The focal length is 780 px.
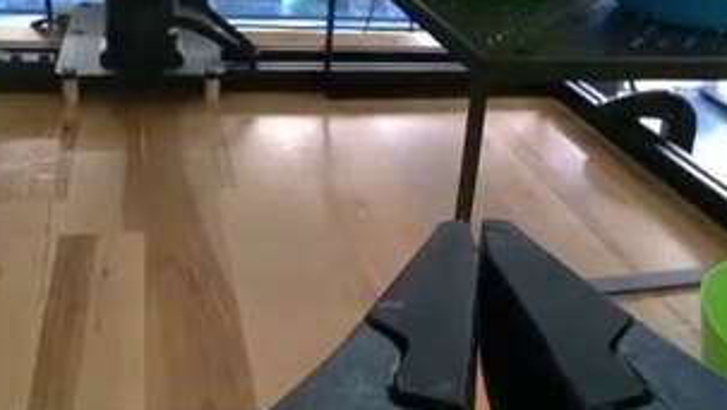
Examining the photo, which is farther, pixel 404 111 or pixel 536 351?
pixel 404 111

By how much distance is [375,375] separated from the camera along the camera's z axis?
65 mm

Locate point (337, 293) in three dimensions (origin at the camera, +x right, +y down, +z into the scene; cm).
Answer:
(-1.3, 4.5, 41.2)

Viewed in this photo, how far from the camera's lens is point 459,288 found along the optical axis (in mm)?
81

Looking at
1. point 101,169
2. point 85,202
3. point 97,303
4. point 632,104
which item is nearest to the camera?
point 97,303

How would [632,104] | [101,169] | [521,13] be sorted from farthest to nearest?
[632,104] → [101,169] → [521,13]

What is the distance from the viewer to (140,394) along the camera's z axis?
0.34m

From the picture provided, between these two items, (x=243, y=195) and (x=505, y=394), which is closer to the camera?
(x=505, y=394)

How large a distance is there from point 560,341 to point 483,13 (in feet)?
1.22

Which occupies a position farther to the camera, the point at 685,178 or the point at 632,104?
the point at 632,104

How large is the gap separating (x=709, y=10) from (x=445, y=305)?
0.40m

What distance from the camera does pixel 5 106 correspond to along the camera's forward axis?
591mm

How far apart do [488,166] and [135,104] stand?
28.0 centimetres

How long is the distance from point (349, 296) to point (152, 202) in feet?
0.49

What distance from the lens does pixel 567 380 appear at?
0.06m

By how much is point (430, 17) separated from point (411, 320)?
34.9 centimetres

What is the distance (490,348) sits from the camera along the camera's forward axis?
0.288 ft

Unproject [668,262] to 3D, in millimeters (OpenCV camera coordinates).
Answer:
(185, 35, 467)

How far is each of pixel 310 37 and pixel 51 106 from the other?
0.853 ft

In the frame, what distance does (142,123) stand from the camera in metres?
0.59

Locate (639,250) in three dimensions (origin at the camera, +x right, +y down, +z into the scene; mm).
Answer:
(172, 28, 479)

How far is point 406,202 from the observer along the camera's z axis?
0.51m

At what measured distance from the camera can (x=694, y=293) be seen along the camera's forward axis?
0.44 m
